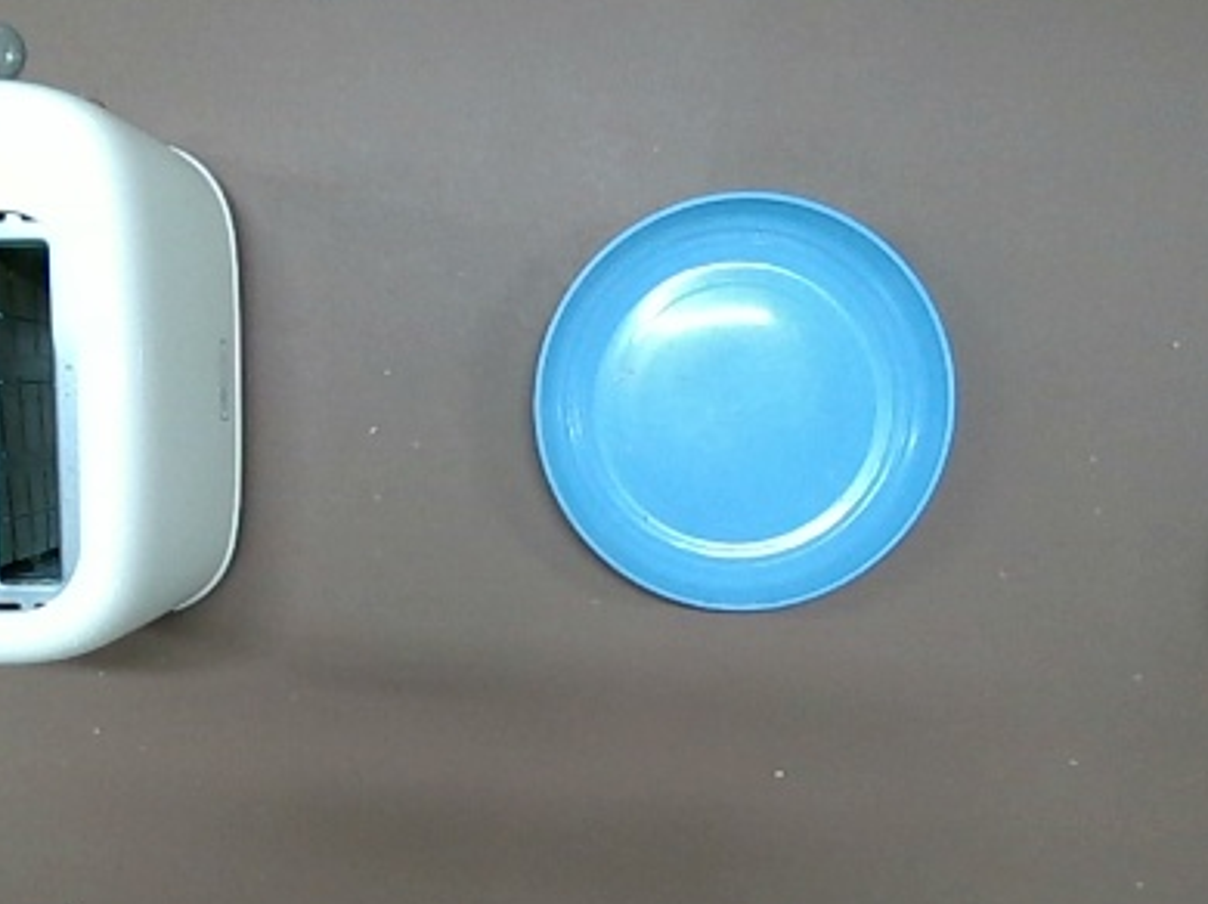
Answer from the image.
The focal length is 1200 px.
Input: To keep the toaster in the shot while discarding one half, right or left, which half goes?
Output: right
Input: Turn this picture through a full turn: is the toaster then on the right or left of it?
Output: left
